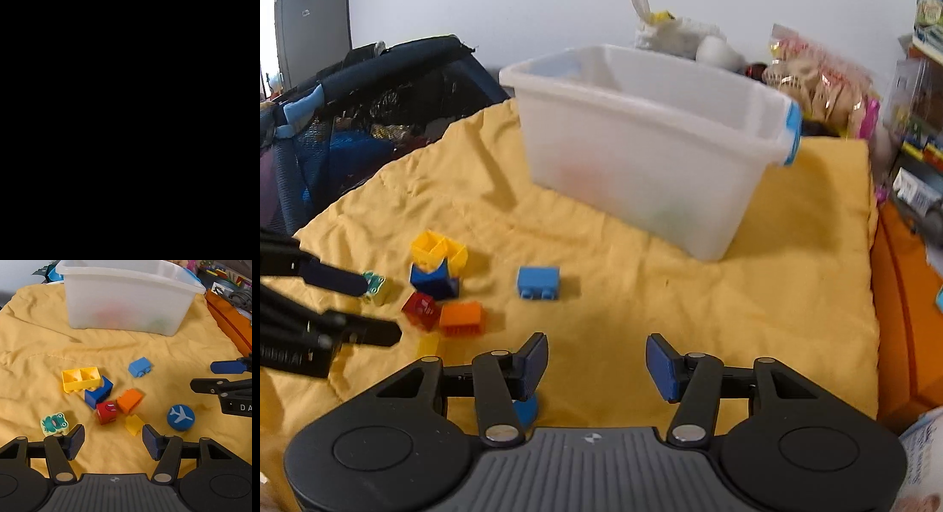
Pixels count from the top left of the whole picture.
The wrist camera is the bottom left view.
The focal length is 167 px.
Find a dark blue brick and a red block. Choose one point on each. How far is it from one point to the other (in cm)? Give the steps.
Dark blue brick: pixel (99, 394), depth ≈ 18.5 cm
Red block: pixel (106, 412), depth ≈ 18.4 cm
Difference across the image ≈ 2.2 cm
Depth difference = 18.5 − 18.4 = 0.1 cm
Distance = √(difference across the image² + depth difference²) = √(2.2² + 0.1²) = 2.2 cm
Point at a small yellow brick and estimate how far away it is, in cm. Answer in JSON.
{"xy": [134, 424], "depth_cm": 18.3}
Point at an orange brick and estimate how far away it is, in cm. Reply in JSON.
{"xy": [129, 400], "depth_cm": 20.2}
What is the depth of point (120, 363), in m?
0.253
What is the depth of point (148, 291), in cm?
23.7
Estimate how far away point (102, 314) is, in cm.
28.2
